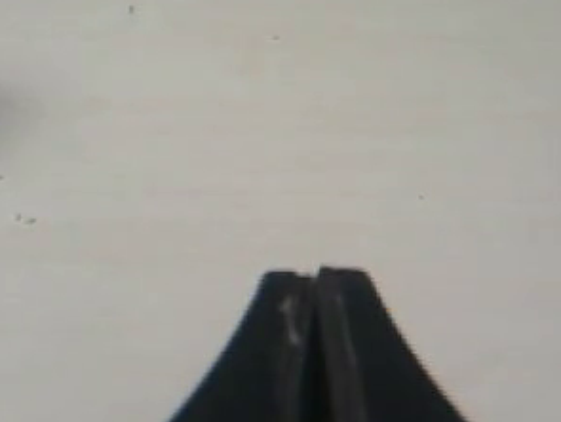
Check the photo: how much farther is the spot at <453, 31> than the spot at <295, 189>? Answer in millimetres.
96
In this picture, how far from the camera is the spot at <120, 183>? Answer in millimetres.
409
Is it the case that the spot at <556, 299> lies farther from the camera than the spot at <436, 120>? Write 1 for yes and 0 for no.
0
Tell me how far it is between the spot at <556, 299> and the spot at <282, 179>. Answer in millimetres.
125
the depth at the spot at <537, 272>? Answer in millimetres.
368
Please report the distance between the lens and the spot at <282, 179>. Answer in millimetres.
410
